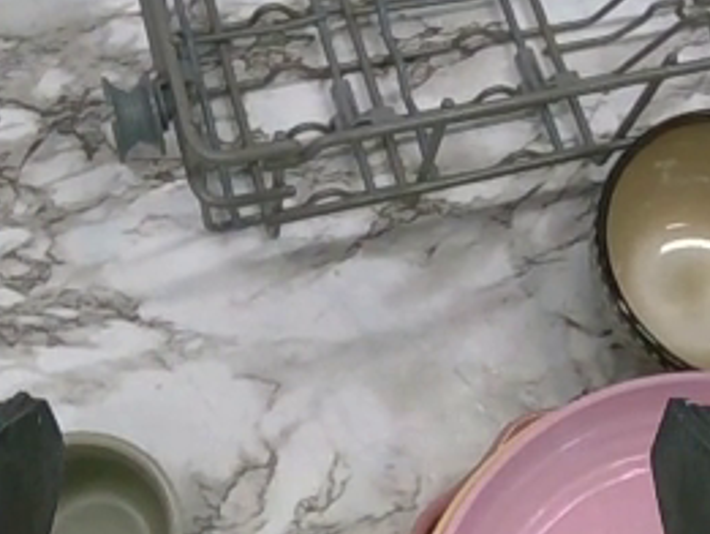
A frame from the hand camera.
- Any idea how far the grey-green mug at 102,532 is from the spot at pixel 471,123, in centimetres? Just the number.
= 22.2
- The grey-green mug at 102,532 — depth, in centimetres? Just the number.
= 38.3
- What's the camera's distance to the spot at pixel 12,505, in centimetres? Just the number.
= 13.7
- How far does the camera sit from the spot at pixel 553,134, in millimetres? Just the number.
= 454
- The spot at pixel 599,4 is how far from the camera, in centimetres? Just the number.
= 48.6
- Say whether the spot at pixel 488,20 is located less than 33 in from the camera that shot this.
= yes
